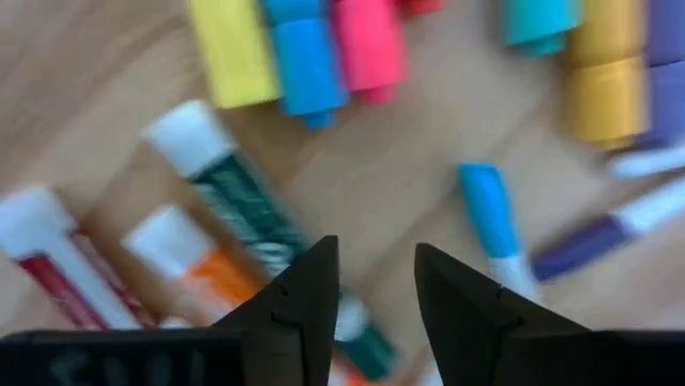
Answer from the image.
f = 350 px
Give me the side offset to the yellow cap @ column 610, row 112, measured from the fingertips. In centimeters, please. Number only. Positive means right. 7.5
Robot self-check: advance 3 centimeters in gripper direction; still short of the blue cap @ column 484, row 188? no
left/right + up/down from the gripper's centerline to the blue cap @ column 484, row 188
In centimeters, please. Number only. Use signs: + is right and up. 3.8, 1.7
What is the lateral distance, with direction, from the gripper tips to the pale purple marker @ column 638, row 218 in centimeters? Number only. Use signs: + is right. 10.5
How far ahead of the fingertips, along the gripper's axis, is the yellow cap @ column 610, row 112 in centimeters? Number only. 1.7
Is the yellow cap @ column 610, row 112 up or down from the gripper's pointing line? up
